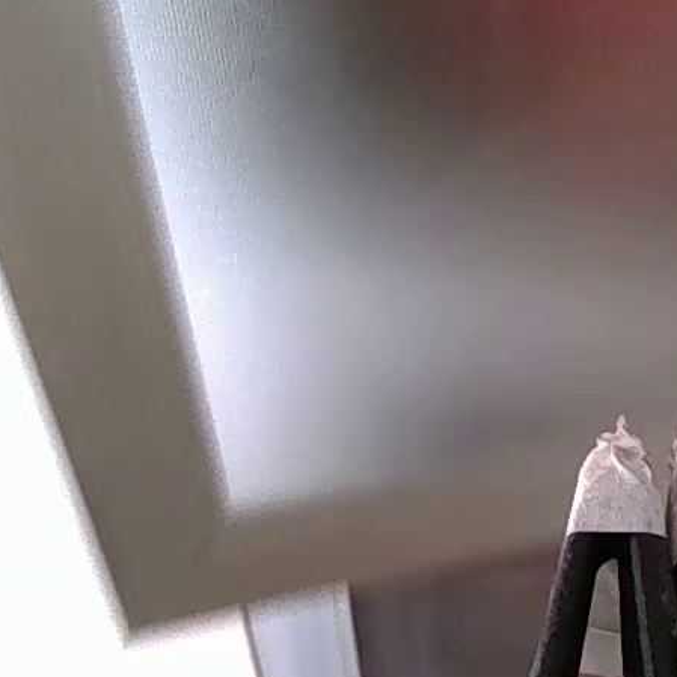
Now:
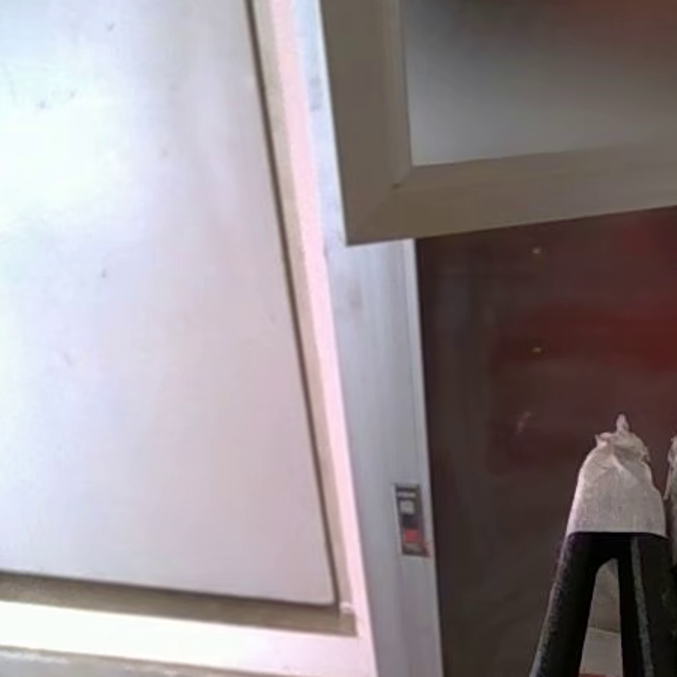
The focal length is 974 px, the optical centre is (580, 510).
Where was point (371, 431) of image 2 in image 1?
[284, 643]
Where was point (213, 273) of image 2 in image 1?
hidden
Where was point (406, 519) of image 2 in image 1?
out of view
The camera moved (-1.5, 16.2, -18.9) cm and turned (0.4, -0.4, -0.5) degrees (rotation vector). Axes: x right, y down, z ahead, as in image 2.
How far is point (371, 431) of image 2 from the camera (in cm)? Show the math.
Match in image 1: (284, 643)
Lens distortion: small
With the camera's turn undone = (284, 643) rotated by (-0.4, 0.4, 0.5) degrees = (290, 647)
Disparity in y = 647 - 431 = 216 px
Pixels from centre = 647 - 510 = 137 px
Depth = (focal length * move down - pixels from centre * move ahead) / disparity = (974 * 16.2 - 137 * (-18.9)) / 216 = (15778.8 - (-2589.3)) / 216 = 18368.1 / 216 = 85.0 cm
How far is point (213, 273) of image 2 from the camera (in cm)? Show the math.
Match in image 1: hidden, so can't triangulate
Depth ~ 101.5 cm
